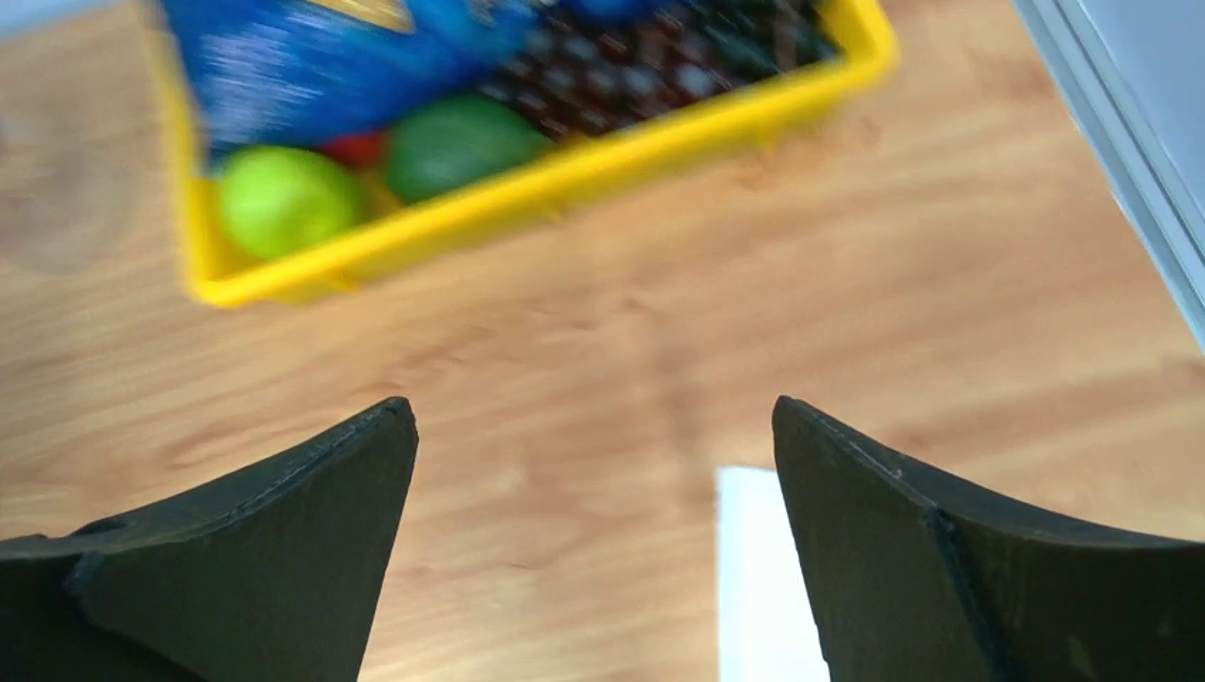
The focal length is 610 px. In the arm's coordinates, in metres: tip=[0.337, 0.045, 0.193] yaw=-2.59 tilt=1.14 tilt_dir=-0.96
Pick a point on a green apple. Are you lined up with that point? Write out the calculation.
Green apple: at (290, 195)
Spot straight below the gripper: (632, 458)
Gap right in the image ~ -0.164 m
Gap up in the image ~ 0.125 m
Image right, in the arm's axes = (cos(yaw), sin(yaw)) = (cos(-2.59), sin(-2.59)) = (-0.852, -0.524)
Image up, in the arm's axes = (-sin(yaw), cos(yaw)) = (0.524, -0.852)
Move = gap right * image right + gap up * image up = -0.164 * (-0.852, -0.524) + 0.125 * (0.524, -0.852) = (0.205, -0.021) m
New position = tip + move = (0.337, 0.045) + (0.205, -0.021) = (0.542, 0.024) m
Distance to move = sqrt(0.205**2 + (-0.021)**2) = 0.206 m
Lined up (within 0.02 m)? 0.206 >= 0.02, so no
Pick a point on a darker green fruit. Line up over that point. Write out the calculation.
Darker green fruit: at (462, 141)
Spot straight below the gripper: (632, 458)
Gap right in the image ~ -0.079 m
Gap up in the image ~ 0.154 m
Image right, in the arm's axes = (cos(yaw), sin(yaw)) = (cos(-2.59), sin(-2.59)) = (-0.852, -0.524)
Image up, in the arm's axes = (-sin(yaw), cos(yaw)) = (0.524, -0.852)
Move = gap right * image right + gap up * image up = -0.079 * (-0.852, -0.524) + 0.154 * (0.524, -0.852) = (0.148, -0.090) m
New position = tip + move = (0.337, 0.045) + (0.148, -0.090) = (0.485, -0.045) m
Distance to move = sqrt(0.148**2 + (-0.090)**2) = 0.173 m
Lined up already (within 0.02 m)? 0.173 >= 0.02, so no
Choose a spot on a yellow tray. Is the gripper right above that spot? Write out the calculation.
Yellow tray: at (746, 117)
Spot straight below the gripper: (632, 458)
Gap right in the image ~ 0.063 m
Gap up in the image ~ 0.156 m
Image right, in the arm's axes = (cos(yaw), sin(yaw)) = (cos(-2.59), sin(-2.59)) = (-0.852, -0.524)
Image up, in the arm's axes = (-sin(yaw), cos(yaw)) = (0.524, -0.852)
Move = gap right * image right + gap up * image up = 0.063 * (-0.852, -0.524) + 0.156 * (0.524, -0.852) = (0.028, -0.166) m
New position = tip + move = (0.337, 0.045) + (0.028, -0.166) = (0.365, -0.121) m
Distance to move = sqrt(0.028**2 + (-0.166)**2) = 0.168 m
Lined up (within 0.02 m)? 0.168 >= 0.02, so no
